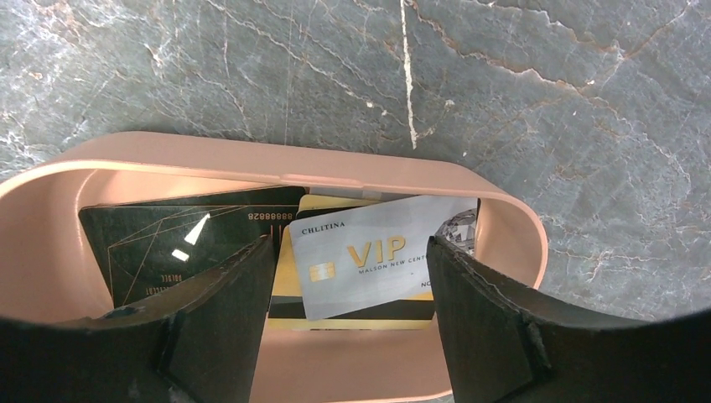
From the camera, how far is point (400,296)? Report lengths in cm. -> roughly 17.4 cm
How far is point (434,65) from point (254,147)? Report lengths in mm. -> roughly 78 mm
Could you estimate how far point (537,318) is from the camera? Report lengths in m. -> roughly 0.067 m
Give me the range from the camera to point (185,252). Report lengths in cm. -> roughly 14.4 cm
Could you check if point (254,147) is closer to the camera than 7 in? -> yes
